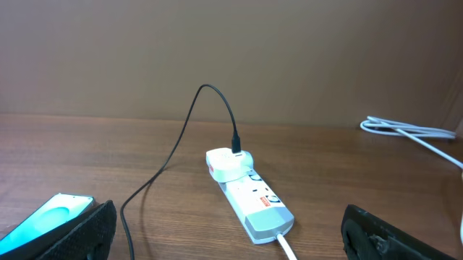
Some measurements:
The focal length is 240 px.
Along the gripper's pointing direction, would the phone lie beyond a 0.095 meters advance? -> Yes
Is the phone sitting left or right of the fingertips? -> Left
